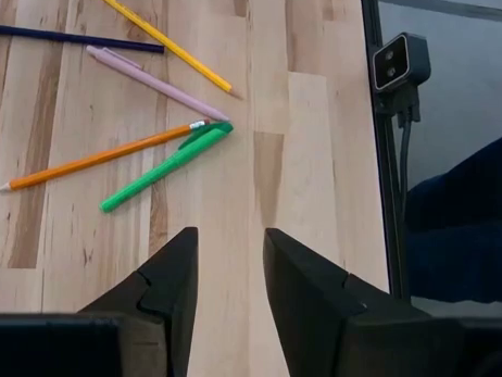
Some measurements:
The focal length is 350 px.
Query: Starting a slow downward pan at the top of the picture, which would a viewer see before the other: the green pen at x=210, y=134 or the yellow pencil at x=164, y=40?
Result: the yellow pencil
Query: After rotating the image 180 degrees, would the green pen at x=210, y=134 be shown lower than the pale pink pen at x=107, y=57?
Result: no
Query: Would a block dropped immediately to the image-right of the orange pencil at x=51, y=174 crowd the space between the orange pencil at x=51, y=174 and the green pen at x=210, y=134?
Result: yes
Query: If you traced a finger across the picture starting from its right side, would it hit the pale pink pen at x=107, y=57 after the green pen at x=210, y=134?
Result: yes
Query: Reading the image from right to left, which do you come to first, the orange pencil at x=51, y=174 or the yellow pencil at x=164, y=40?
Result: the yellow pencil
